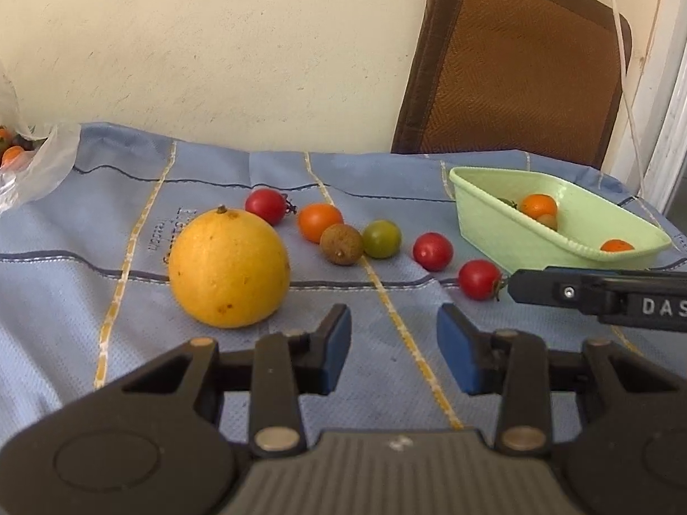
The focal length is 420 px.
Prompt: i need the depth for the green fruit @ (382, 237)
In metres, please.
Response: 0.294m

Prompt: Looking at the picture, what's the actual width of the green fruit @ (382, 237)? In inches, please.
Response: 1.1in

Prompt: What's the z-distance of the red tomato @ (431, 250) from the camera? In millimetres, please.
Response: 295mm

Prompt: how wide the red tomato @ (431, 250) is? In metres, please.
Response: 0.029m

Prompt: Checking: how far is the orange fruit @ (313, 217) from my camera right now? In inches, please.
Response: 11.6in

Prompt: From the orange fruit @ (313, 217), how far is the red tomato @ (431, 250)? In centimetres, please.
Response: 8.8cm

